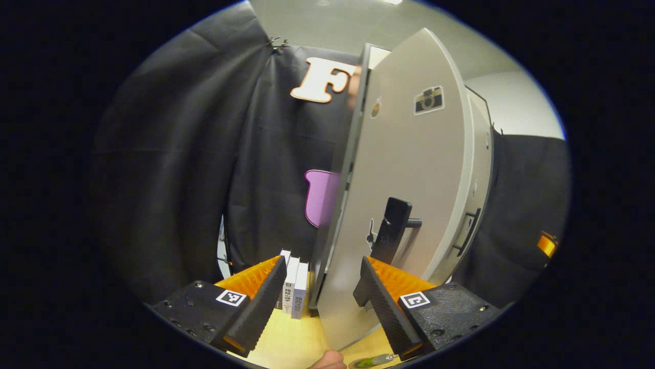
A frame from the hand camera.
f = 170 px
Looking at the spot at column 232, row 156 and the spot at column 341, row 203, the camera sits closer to the spot at column 341, row 203.
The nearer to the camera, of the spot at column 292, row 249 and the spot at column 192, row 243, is the spot at column 192, row 243.
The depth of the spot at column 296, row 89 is 58.8 cm.
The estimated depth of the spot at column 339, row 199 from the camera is 32.2 cm.
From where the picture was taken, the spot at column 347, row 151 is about 31.5 cm away.
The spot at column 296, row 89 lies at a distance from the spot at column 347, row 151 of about 51.7 cm.
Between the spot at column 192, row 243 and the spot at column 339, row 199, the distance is 52.8 cm.
